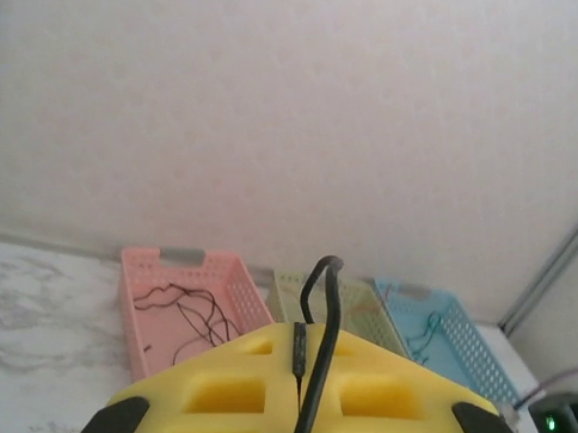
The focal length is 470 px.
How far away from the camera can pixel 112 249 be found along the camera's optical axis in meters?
0.859

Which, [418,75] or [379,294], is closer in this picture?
[418,75]

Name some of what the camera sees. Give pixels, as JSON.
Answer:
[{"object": "thin black cable", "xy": [330, 322]}]

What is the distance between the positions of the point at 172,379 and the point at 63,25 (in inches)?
28.12

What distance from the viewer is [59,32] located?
25.69 inches

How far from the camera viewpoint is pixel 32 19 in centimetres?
64.0

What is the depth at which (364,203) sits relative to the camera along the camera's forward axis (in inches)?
35.41

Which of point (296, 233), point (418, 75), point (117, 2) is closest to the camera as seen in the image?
point (117, 2)

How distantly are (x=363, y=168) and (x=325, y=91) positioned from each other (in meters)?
0.171

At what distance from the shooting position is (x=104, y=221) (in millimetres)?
832

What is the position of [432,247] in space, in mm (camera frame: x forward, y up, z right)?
(1001, -67, 310)

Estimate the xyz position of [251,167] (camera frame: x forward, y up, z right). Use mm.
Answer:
(816, 86, -66)

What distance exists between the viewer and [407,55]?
74.2 cm

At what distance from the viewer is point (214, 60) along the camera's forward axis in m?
0.701

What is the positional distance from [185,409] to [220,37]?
27.17 inches

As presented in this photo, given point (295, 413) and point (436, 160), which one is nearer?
point (295, 413)

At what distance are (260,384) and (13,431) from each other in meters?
0.612

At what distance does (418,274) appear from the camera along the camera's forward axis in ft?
3.421
